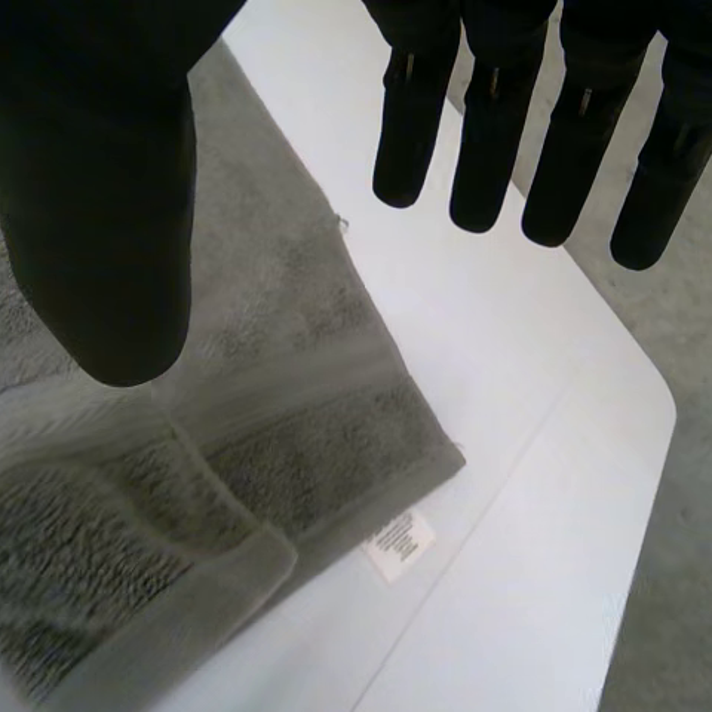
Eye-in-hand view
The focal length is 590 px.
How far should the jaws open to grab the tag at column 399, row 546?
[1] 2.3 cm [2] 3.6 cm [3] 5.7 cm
1
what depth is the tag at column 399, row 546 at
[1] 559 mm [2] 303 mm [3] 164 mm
2
